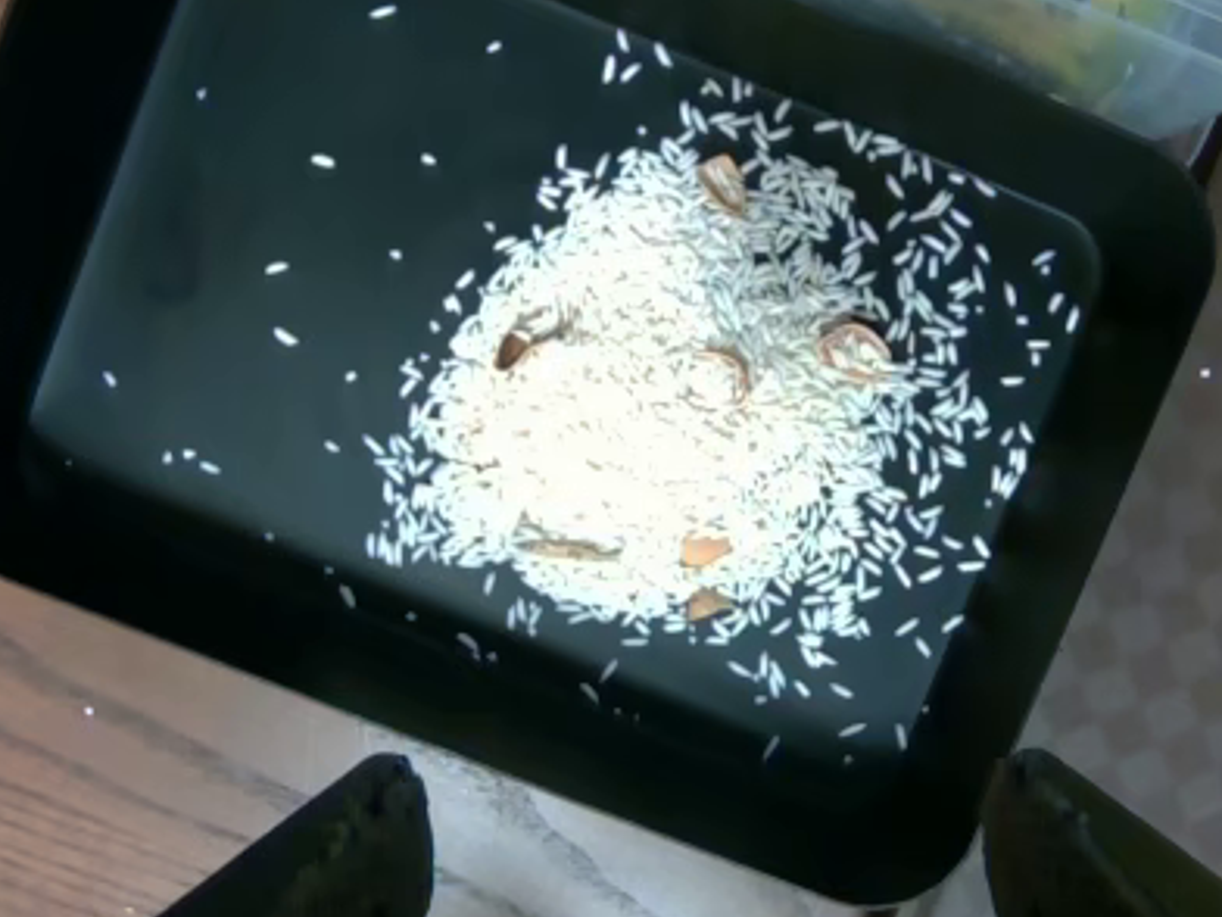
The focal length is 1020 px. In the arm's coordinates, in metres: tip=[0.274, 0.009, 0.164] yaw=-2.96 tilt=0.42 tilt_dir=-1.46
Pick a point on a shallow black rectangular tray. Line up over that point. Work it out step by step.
Shallow black rectangular tray: at (141, 129)
Going straight down, the gripper lands at: (675, 555)
Offset right in the image ≈ -0.139 m
Offset up in the image ≈ 0.109 m
Image right, in the arm's axes = (cos(yaw), sin(yaw)) = (cos(-2.96), sin(-2.96)) = (-0.984, -0.181)
Image up, in the arm's axes = (-sin(yaw), cos(yaw)) = (0.181, -0.984)
Move = offset right × image right + offset up × image up = -0.139 × (-0.984, -0.181) + 0.109 × (0.181, -0.984) = (0.157, -0.082) m
Target = tip + move = (0.274, 0.009) + (0.157, -0.082) = (0.431, -0.073) m
Distance to move = √(0.157² + (-0.082)²) = 0.177 m
Lined up to begin with (within 0.02 m)? 0.177 ≥ 0.02, so no
